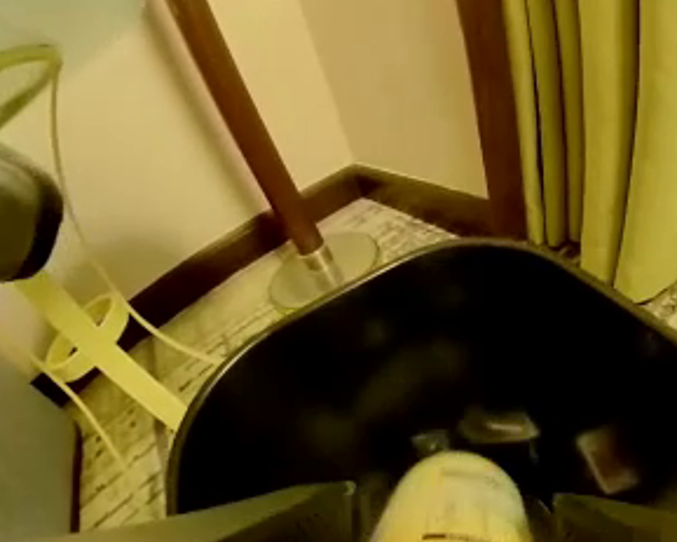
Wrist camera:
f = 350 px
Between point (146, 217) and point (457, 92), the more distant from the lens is point (146, 217).
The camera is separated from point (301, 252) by 78.9 cm.
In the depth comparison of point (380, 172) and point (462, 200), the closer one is point (462, 200).
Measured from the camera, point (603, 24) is 27.5 cm away.
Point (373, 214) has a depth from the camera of 98.7 cm.
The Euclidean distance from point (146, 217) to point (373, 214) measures 58.9 cm.
